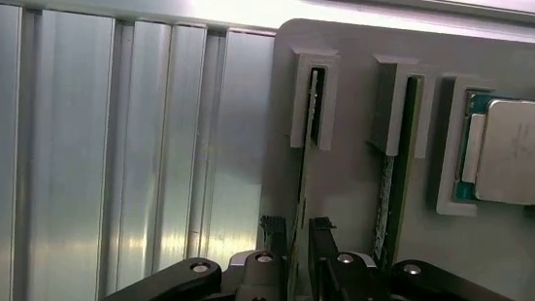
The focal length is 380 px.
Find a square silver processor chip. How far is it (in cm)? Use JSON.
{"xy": [527, 143], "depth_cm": 15.4}
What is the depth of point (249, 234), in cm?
17.3
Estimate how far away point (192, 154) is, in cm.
17.1
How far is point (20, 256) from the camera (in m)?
0.174
